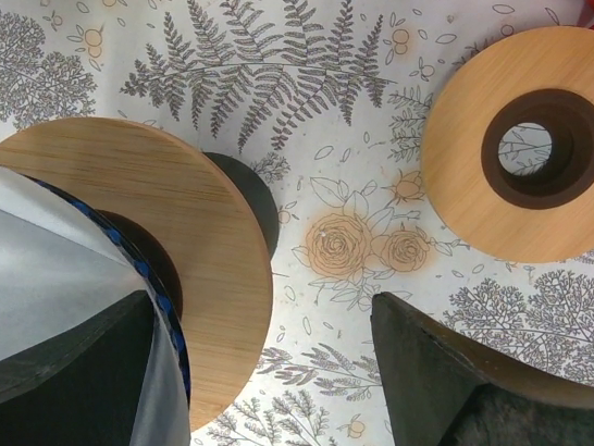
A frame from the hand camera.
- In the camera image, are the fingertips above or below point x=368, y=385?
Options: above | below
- above
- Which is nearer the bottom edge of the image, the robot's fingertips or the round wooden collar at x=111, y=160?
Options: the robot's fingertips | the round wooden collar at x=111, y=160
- the robot's fingertips
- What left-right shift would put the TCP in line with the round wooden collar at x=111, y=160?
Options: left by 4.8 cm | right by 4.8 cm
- left by 4.8 cm
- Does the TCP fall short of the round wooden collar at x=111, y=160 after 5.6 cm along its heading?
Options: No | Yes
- No
